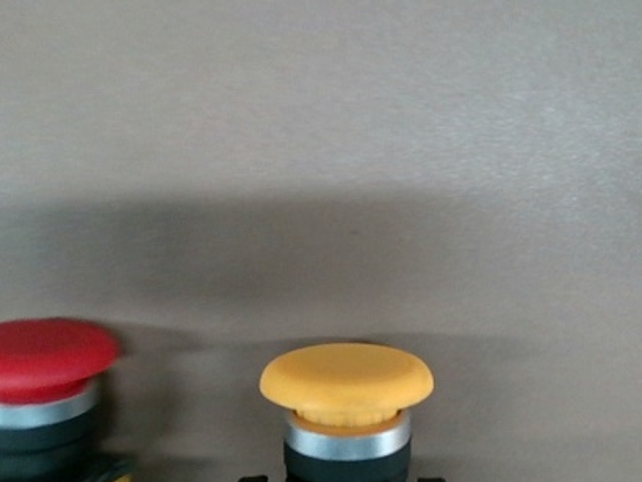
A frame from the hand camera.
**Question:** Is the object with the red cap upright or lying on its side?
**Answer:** Upright

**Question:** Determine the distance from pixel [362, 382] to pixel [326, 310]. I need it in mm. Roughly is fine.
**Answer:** 38 mm

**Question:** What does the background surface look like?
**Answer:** A plain greyish surface with shadows

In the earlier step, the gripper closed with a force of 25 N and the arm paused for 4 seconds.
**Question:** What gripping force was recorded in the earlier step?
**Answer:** 25 N

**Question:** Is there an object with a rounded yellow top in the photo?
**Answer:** Yes, there is an object with a rounded yellow top.

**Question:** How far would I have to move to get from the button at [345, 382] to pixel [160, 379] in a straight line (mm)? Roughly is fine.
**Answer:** 65 mm

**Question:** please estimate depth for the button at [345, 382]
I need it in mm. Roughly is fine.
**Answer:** 128 mm

